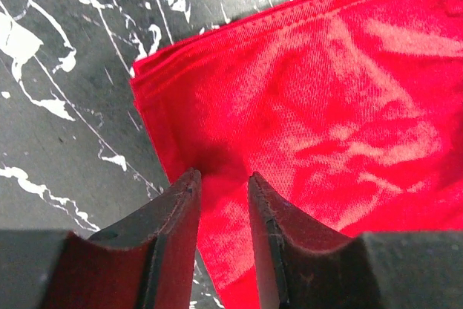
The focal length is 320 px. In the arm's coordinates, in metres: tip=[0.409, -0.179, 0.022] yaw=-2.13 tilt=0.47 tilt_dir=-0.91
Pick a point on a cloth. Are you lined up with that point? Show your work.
Cloth: pixel (366, 93)
Going straight down, the gripper lands at: (221, 169)
Offset right in the image ≈ 0.068 m
Offset up in the image ≈ 0.035 m
Image right, in the arm's axes = (cos(yaw), sin(yaw)) = (cos(-2.13), sin(-2.13)) = (-0.531, -0.848)
Image up, in the arm's axes = (-sin(yaw), cos(yaw)) = (0.848, -0.531)
Move = offset right · image right + offset up · image up = 0.068 · (-0.531, -0.848) + 0.035 · (0.848, -0.531) = (-0.006, -0.076) m
Goal = tip + move = (0.409, -0.179) + (-0.006, -0.076) = (0.403, -0.255) m
Distance to move = √((-0.006)² + (-0.076)²) = 0.076 m
Lined up (within 0.02 m)? 0.076 ≥ 0.02, so no
